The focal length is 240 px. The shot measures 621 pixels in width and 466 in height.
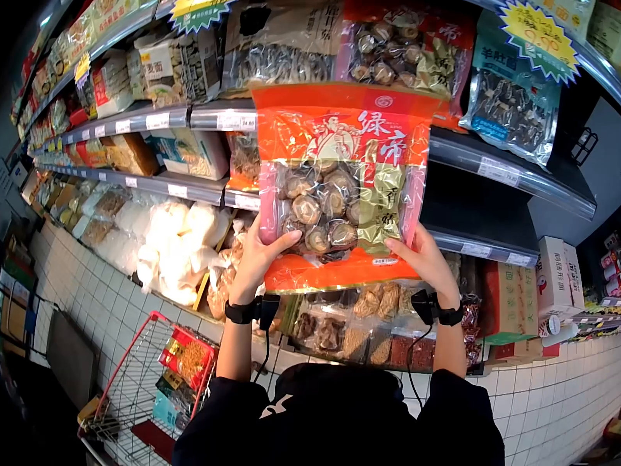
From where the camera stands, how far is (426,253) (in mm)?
330

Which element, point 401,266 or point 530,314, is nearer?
point 401,266

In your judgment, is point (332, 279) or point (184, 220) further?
point (184, 220)

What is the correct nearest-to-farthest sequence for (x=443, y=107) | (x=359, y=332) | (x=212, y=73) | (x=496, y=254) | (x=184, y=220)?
(x=443, y=107) < (x=212, y=73) < (x=496, y=254) < (x=359, y=332) < (x=184, y=220)

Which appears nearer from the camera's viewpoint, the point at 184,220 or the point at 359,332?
the point at 359,332

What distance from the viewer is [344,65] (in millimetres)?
358

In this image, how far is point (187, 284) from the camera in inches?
32.21

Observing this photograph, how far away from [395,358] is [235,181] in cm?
74.3

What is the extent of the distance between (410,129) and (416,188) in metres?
0.091

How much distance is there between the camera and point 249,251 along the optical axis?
1.155 ft

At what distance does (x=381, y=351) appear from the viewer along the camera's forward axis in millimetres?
693

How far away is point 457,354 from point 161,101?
82.8 cm

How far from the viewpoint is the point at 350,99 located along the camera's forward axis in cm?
30.9

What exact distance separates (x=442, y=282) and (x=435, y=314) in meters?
0.077

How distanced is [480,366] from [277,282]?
0.760 m

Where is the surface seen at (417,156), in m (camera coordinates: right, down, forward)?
(0.159, -0.116, 0.322)

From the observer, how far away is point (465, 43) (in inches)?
10.30

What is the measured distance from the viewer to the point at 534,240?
533mm

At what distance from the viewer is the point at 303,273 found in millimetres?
377

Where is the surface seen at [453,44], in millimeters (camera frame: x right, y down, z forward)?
(246, -345, 270)

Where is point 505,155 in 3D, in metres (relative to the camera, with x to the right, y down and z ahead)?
(0.346, -0.140, 0.305)

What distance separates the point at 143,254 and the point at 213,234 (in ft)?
1.074

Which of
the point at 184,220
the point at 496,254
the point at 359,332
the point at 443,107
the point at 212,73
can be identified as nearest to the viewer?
the point at 443,107
